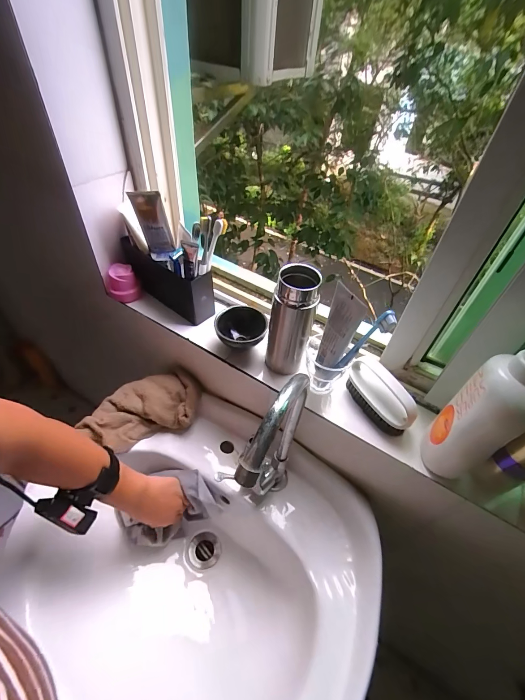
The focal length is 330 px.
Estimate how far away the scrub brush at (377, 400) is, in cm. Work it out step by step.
Edge pixels: (352, 364), (409, 428)
Physical size parallel to the image plane ≈ 12.7 cm
Size in pixels = √((409 − 352)² + (428 − 364)²) = 86 px
Depth = focal length × physical size / size in pixels = 330 × 12.7 / 86 = 48.7 cm
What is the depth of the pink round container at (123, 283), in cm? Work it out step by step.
Edge pixels: (123, 263), (123, 303)
Physical size parallel to the image plane ≈ 7.4 cm
Size in pixels = 303 − 263 = 40 px
Depth = focal length × physical size / size in pixels = 330 × 7.4 / 40 = 61.0 cm
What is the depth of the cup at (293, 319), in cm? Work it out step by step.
Edge pixels: (304, 263), (276, 374)
Physical size parallel to the image plane ≈ 17.0 cm
Size in pixels = √((304 − 276)² + (374 − 263)²) = 114 px
Depth = focal length × physical size / size in pixels = 330 × 17.0 / 114 = 49.2 cm
